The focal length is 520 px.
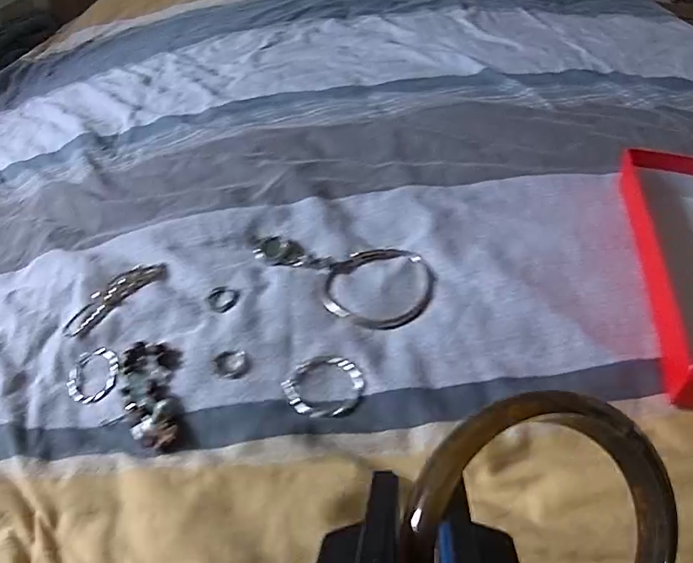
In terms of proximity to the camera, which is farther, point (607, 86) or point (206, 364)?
point (607, 86)

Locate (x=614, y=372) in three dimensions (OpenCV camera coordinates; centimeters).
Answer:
(14.8, 4.8, 25.7)

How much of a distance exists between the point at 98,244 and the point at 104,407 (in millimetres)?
179

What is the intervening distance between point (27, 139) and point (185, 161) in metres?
0.405

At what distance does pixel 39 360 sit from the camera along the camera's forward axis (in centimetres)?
32.5

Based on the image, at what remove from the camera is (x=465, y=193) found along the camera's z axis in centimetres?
38.6

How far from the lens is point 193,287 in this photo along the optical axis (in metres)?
0.354

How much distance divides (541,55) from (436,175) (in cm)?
35.3

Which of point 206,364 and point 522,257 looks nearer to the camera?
point 206,364

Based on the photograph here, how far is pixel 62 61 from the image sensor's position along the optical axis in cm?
104.1

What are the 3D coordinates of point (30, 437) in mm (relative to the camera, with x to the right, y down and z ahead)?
(-209, 91, 279)

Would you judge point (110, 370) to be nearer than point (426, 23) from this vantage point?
Yes

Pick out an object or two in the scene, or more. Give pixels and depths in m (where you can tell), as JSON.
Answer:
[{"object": "bedspread", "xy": [172, 120], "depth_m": 0.589}, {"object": "dark olive-brown bangle", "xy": [653, 500]}]

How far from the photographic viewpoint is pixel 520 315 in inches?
11.64

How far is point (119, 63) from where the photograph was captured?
876 mm

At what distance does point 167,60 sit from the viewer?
804mm

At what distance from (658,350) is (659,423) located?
0.163ft

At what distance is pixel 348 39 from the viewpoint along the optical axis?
730mm
